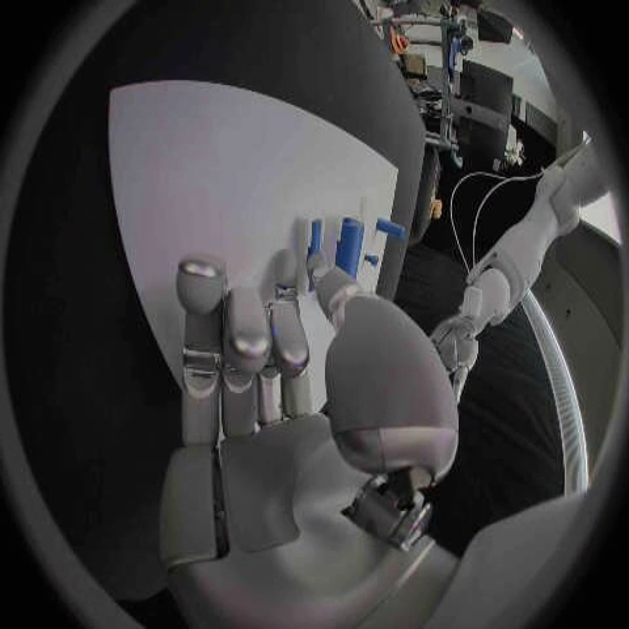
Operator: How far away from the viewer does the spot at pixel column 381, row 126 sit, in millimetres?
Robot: ~193 mm
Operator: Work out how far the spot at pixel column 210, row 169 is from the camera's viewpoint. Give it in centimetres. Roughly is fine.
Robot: ~7 cm
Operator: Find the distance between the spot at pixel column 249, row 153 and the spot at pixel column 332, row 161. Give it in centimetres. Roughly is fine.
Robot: ~9 cm
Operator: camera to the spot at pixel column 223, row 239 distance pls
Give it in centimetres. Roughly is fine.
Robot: ~10 cm
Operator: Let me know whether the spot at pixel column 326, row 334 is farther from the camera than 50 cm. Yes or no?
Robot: no
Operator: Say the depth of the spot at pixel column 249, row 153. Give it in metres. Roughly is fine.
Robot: ~0.09 m
